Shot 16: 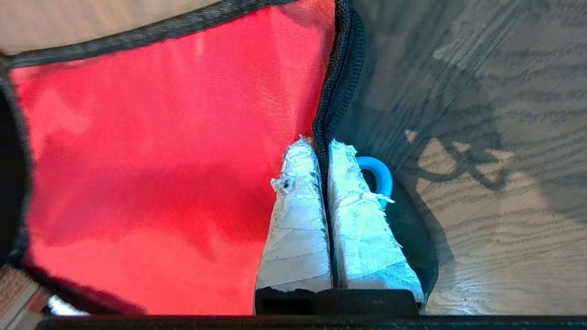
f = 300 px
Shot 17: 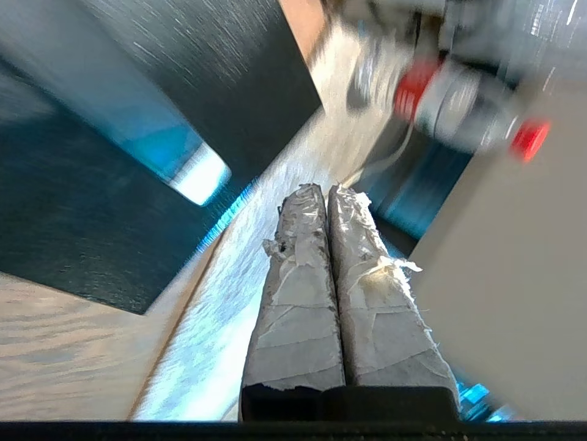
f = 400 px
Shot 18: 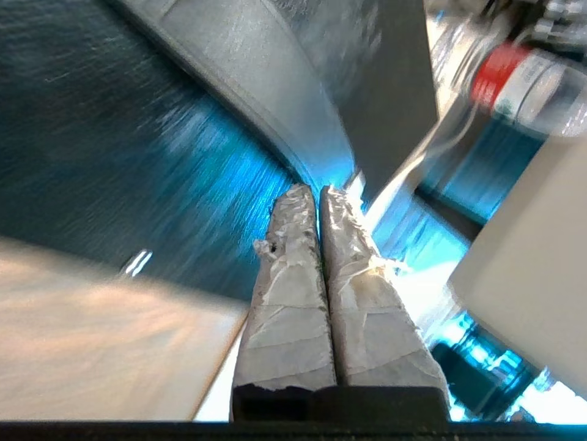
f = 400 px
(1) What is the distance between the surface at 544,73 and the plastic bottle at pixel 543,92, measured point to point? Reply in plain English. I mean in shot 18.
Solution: The distance is about 1.7 cm.
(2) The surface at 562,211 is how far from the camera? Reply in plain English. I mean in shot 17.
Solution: Close to 44.5 cm.
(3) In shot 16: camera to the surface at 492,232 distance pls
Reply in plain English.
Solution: I'd say 22.2 cm.
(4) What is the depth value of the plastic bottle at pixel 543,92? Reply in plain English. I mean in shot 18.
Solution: Roughly 38.0 cm from the viewpoint.
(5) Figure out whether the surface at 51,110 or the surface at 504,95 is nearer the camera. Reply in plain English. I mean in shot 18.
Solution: It's the surface at 51,110.
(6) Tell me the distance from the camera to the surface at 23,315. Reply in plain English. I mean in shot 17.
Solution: It's 33.3 cm away.
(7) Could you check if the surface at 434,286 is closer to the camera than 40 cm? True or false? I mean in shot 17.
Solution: False.
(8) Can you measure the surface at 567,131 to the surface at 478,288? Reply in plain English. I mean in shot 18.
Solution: Best guess: 26.2 cm.
